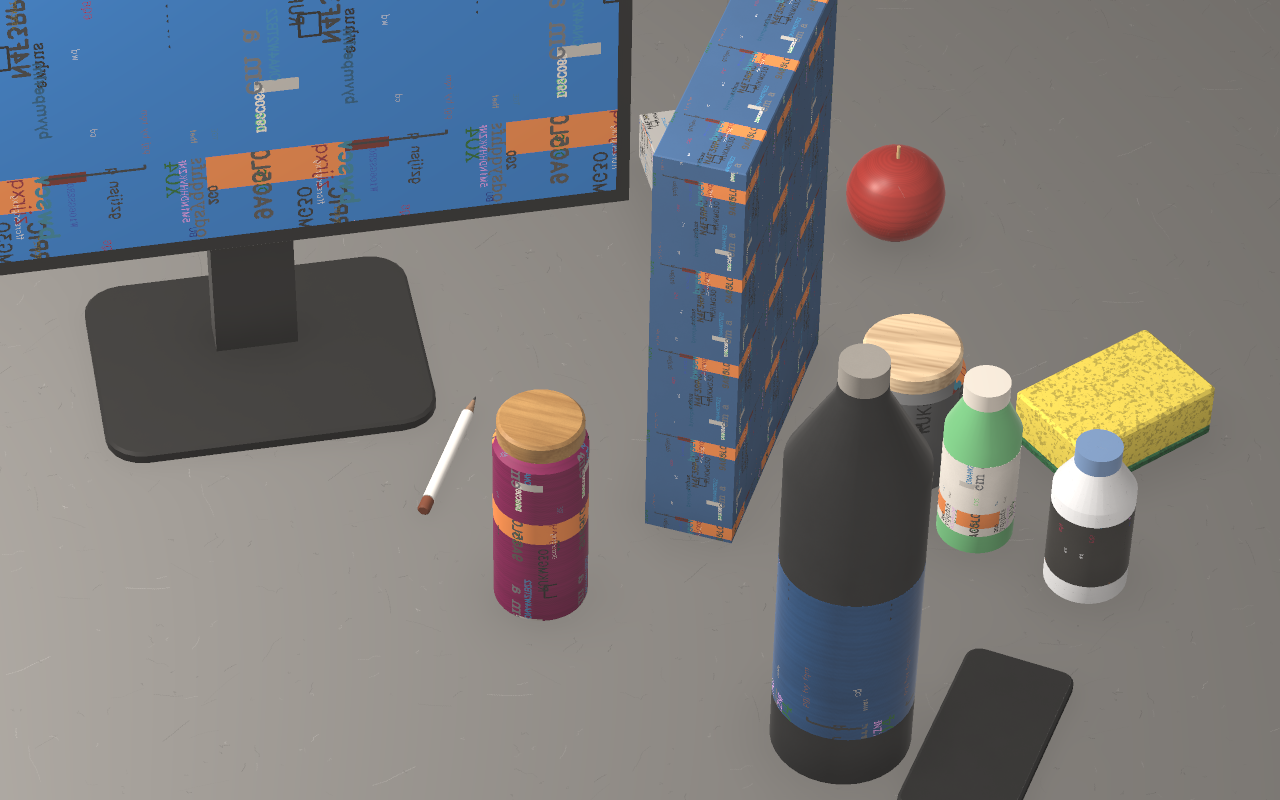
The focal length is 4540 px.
Measure the monitor seen at (276,167) to the bottle seen at (980,464), straight line.
Answer:
49 centimetres.
The monitor seen at (276,167) is less than 450 centimetres from camera, true? True or false?
Answer:
True.
How far back from the lens is the bottle seen at (980,464)?
Answer:
287 centimetres.
How far does the camera sit from the point at (760,381)?
Answer:
290 centimetres.
What's the range from the camera to the point at (513,168)?
Answer:
297 centimetres.
How far off is the point at (90,228) from the point at (999,662)?
Answer:
65 centimetres.
Depth to the point at (90,228), please.
Answer:
293 centimetres.
If you stretched a string from the point at (513,168) straight to the point at (232,290), how long would it be?
Answer:
21 centimetres.
